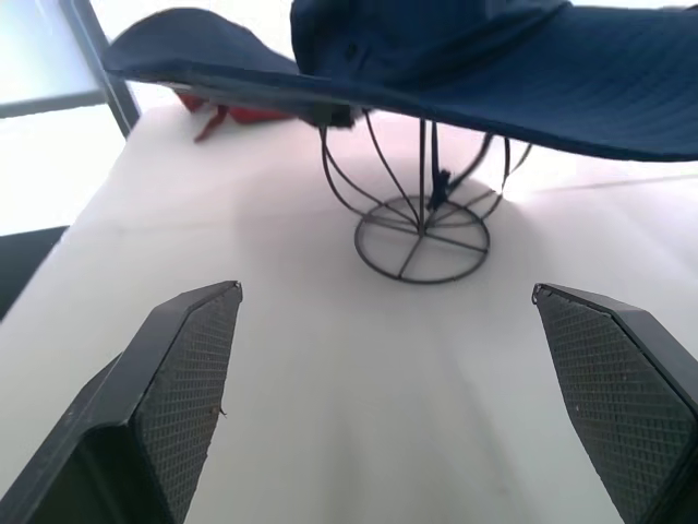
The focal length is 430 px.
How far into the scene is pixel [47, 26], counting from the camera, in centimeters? 82.7 centimeters
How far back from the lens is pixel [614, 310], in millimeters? 75 millimeters
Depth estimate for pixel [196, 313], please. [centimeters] 7.7 centimeters
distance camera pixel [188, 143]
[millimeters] 592 millimeters
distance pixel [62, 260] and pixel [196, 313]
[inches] 17.2 inches
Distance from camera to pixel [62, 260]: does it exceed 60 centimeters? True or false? false
